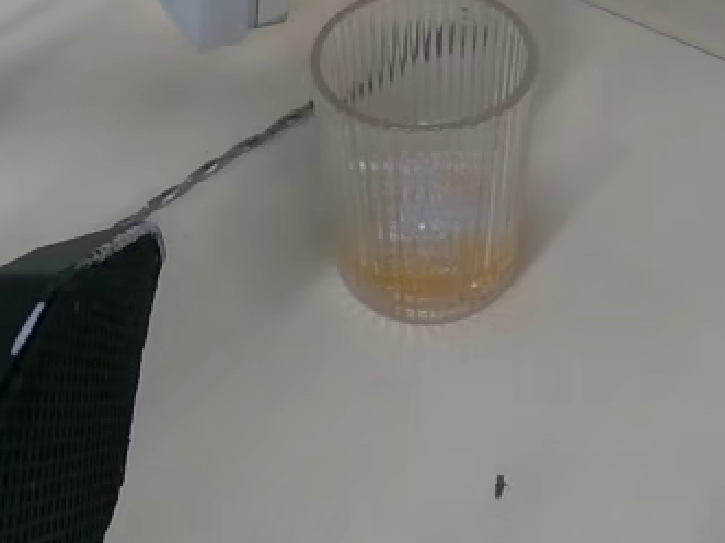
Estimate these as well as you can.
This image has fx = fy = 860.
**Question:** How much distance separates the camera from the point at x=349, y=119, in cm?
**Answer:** roughly 23.2 cm

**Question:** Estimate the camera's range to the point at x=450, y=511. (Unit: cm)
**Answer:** roughly 26.1 cm

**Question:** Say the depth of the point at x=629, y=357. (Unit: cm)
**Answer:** roughly 28.8 cm

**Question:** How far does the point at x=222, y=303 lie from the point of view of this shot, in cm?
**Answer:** roughly 31.0 cm

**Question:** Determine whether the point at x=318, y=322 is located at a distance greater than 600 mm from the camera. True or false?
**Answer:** false

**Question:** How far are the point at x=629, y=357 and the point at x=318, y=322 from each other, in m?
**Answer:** roughly 0.106 m

